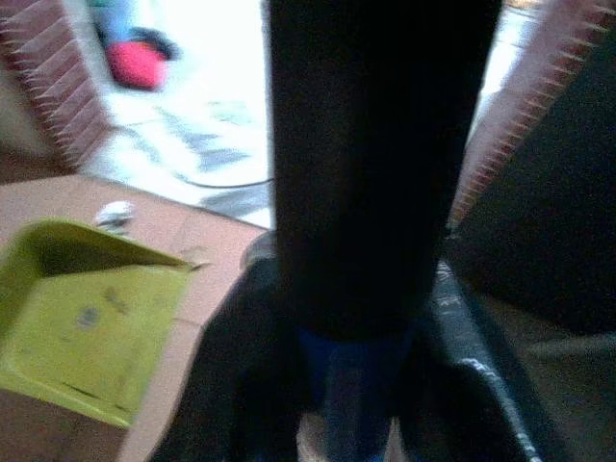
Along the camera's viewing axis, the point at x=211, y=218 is 97.3 centimetres out.
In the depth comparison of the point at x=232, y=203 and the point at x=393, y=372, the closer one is the point at x=393, y=372.
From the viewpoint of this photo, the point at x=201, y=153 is 108.9 centimetres away.
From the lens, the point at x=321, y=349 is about 6.2 centimetres away.
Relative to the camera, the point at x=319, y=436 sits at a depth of 7.2 centimetres.
